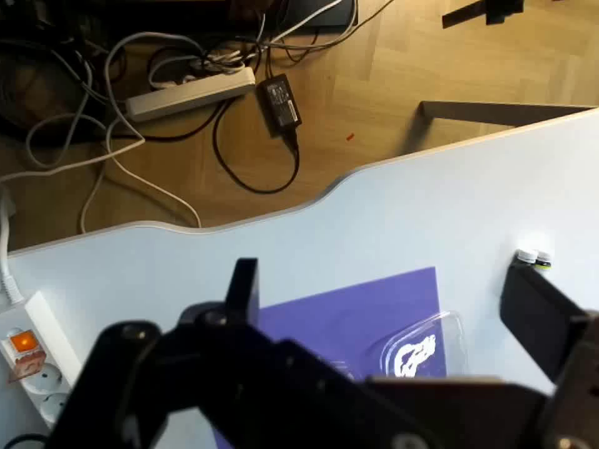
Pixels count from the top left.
* **farther object (point (315, 164) | point (387, 281)):** Point (315, 164)
* **farther object (point (540, 128) | point (90, 200)):** Point (90, 200)
* **farther object (point (21, 388) | point (350, 393)):** Point (21, 388)
